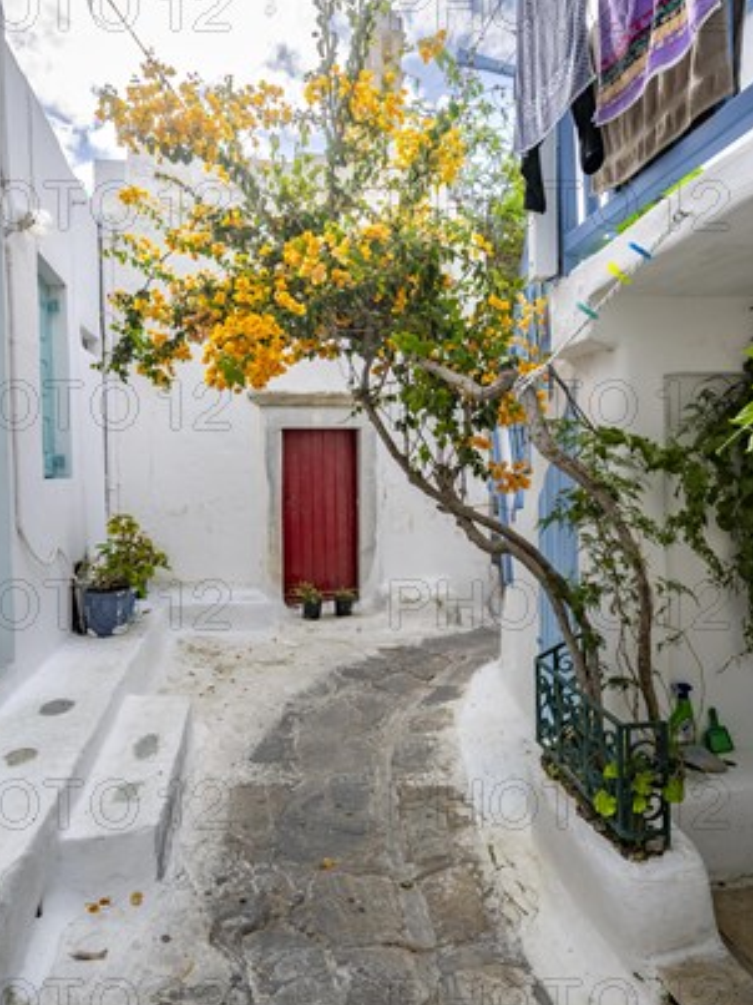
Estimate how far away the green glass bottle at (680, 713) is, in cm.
369.0
